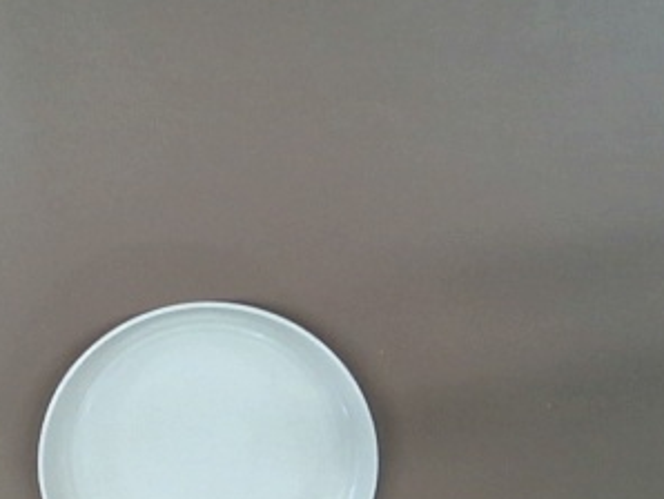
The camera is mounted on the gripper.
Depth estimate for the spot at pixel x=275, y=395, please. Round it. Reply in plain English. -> Roughly 51 centimetres.
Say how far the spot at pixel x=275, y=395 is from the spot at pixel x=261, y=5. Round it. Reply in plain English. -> Just about 22 centimetres.
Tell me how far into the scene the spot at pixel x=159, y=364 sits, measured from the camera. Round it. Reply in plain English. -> It's 49 centimetres away.
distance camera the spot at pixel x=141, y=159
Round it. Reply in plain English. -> The camera is 48 centimetres from the spot at pixel x=141, y=159.
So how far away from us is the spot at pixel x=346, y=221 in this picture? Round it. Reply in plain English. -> The depth is 51 centimetres.
